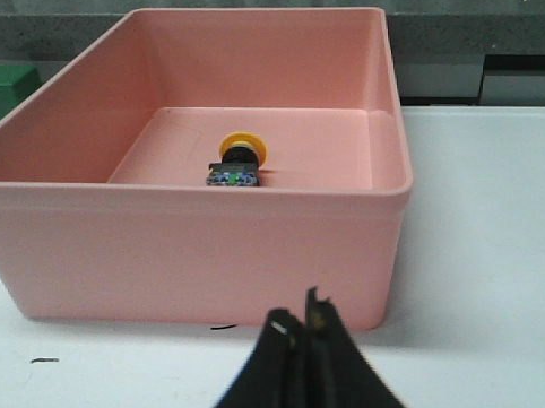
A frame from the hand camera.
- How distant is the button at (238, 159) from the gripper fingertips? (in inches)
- 12.7 inches
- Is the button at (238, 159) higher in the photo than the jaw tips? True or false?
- True
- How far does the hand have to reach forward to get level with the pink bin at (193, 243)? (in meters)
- 0.164 meters
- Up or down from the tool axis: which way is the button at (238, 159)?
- Down
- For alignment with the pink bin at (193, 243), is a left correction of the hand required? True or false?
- True
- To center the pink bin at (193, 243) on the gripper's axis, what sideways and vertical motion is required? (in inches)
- 2.2 inches to the left, 2.1 inches down
